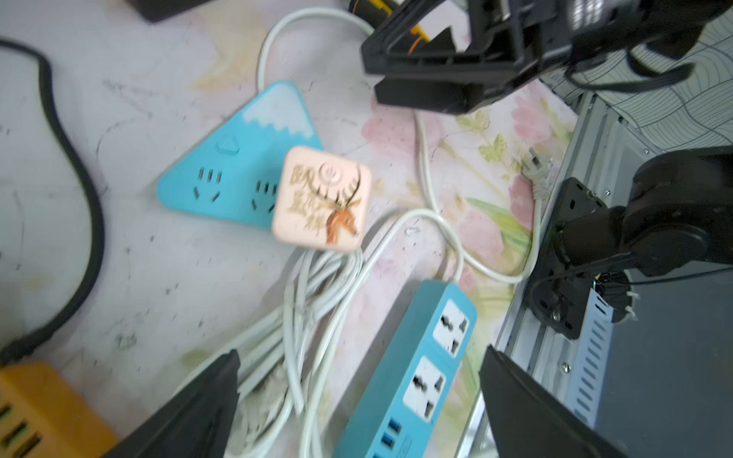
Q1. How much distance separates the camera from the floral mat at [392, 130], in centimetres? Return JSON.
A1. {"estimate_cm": 30.7}

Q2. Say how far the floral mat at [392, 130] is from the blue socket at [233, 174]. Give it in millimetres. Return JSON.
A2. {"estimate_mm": 186}

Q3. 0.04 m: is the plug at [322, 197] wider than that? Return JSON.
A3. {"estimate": true}

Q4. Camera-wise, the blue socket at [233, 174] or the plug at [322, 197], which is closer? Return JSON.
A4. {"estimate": "plug"}

